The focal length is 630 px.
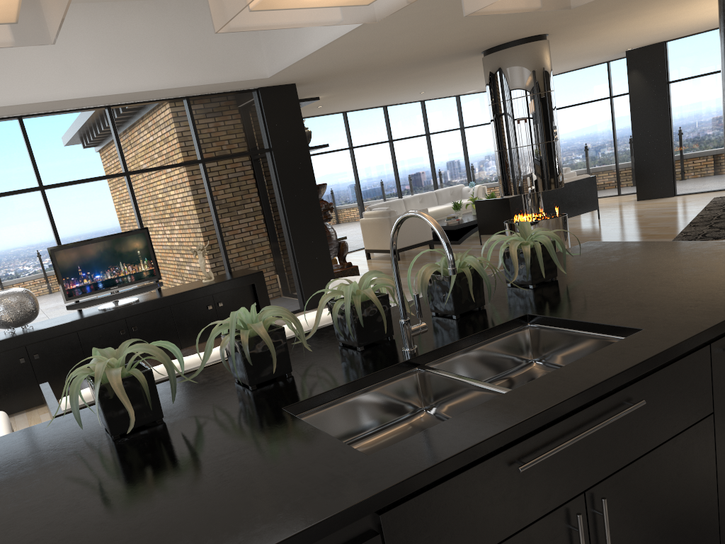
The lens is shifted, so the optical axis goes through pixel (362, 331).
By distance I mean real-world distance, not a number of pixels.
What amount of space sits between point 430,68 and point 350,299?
762cm

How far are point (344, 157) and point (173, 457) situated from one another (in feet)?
38.6

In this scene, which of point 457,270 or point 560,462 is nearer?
point 560,462

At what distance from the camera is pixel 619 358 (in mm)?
1499

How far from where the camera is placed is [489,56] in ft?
25.8

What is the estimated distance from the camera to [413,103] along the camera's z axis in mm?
13277

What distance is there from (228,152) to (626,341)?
6.53 m

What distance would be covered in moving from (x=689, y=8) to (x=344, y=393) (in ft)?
27.7

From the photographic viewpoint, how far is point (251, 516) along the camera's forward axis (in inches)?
43.5

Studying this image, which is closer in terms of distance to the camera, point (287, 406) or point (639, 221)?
point (287, 406)

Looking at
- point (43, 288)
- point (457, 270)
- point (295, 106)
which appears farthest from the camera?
point (295, 106)

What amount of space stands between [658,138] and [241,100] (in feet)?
26.6

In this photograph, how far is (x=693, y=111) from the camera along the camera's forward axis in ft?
36.7

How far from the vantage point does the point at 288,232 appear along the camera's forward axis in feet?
25.6

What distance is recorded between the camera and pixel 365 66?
24.0 ft

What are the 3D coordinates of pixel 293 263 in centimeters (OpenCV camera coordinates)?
(-87, -86, 791)

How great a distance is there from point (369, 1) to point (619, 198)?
1251 centimetres

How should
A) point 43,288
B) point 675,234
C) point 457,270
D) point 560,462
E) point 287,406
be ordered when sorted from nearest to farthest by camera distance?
point 560,462 → point 287,406 → point 457,270 → point 43,288 → point 675,234

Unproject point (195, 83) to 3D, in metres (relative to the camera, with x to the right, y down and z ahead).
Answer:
(-1.71, -2.55, 6.42)

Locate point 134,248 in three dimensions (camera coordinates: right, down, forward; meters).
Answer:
(-2.36, -0.86, 6.47)

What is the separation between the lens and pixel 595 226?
10.1 m

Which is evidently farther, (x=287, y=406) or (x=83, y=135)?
(x=83, y=135)

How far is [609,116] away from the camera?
13095 mm
